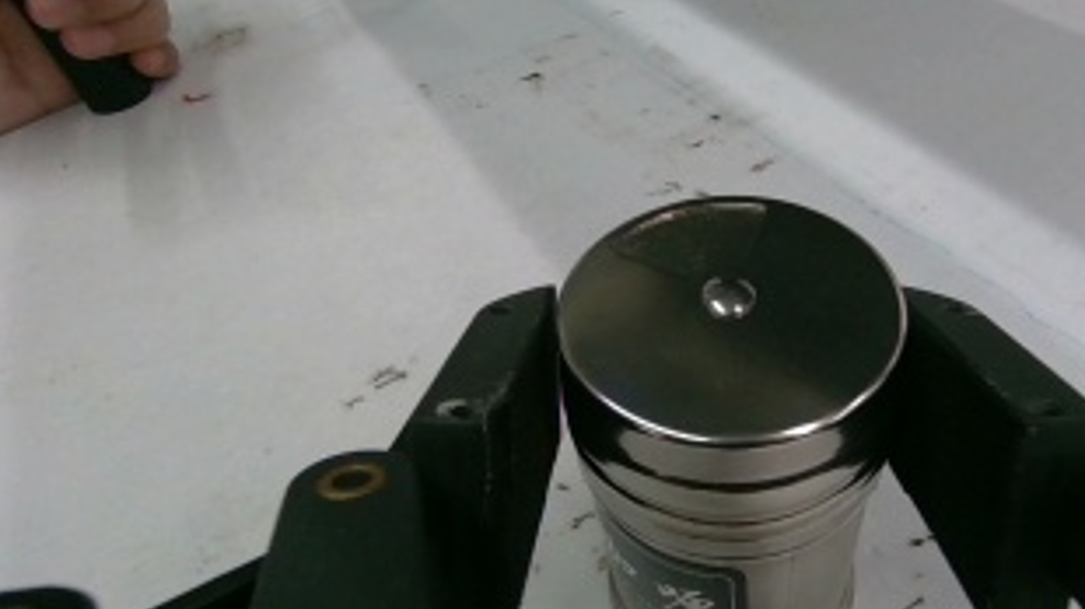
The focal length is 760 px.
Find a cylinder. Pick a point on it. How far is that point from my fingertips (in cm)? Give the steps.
Where the fingertips would meet: at (710, 347), depth ≈ 11.2 cm
Cylinder: at (729, 306), depth ≈ 8.5 cm
Forward = object depth − fingertip depth = 8.5 − 11.2 = -2.7 cm
Right of the fingertips ≈ 0.0 cm
Down from the fingertips ≈ -0.6 cm
Distance = √(forward² + right² + down²) = √((-2.7)² + 0.0² + (-0.6)²) = 2.8 cm
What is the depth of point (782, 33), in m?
0.300
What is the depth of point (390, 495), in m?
0.064
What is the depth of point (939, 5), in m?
0.307
